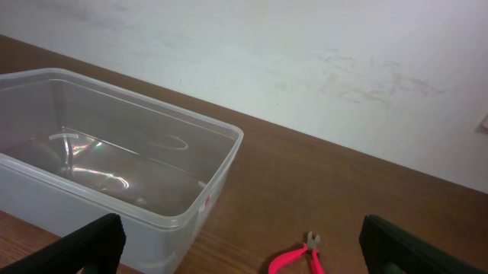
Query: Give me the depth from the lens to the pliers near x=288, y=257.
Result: about 28.5 centimeters
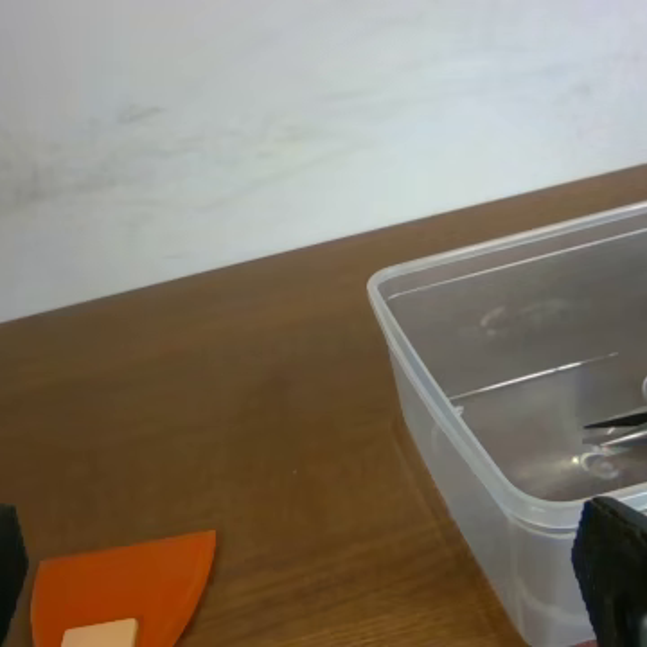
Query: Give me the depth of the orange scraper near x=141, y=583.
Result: about 29.0 centimeters
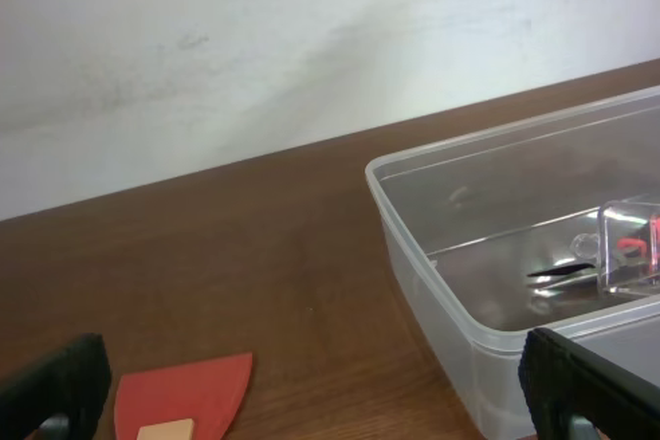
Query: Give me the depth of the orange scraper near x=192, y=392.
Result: about 29.0 centimeters
